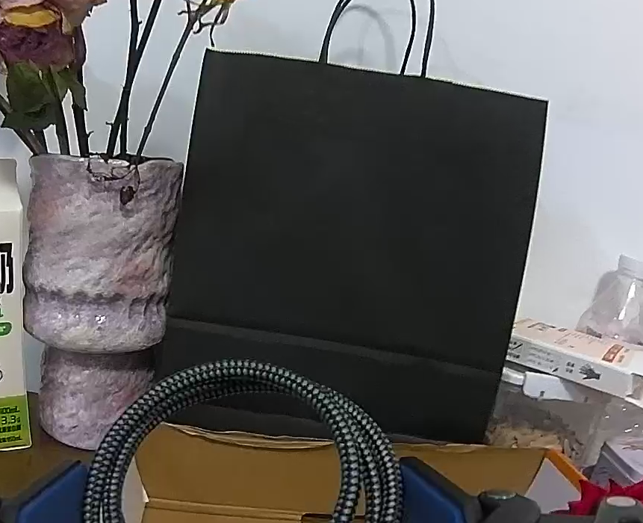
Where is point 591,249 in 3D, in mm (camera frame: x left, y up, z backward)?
(-265, 18, -501)

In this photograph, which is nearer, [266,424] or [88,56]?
[266,424]

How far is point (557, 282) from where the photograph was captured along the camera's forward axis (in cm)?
50.6

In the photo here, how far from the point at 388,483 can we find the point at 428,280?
10.56 inches

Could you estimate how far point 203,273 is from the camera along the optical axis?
39.2 centimetres

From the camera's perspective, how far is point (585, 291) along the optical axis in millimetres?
508

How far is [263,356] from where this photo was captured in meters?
0.399

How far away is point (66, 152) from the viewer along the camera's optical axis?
0.374 metres

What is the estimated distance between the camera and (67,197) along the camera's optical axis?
0.367m

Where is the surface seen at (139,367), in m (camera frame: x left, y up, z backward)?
(0.145, -0.084, -0.423)

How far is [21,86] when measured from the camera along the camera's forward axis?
0.362m

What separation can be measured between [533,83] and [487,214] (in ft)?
0.613

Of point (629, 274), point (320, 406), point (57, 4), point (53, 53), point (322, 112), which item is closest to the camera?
point (320, 406)

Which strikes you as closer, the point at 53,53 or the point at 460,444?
the point at 53,53

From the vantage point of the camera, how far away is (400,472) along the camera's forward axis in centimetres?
13.5

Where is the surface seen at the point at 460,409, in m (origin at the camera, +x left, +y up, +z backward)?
(-0.106, -0.108, -0.400)

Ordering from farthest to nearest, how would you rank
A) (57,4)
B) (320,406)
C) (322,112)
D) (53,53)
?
(322,112) > (53,53) > (57,4) > (320,406)

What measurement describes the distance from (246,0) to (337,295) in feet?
0.929

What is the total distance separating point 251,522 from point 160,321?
16.6 centimetres

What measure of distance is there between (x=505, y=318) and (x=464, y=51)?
0.247 metres

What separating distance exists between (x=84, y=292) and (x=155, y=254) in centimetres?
6.1

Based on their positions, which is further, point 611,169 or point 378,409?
point 611,169

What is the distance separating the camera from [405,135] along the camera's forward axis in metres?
0.379
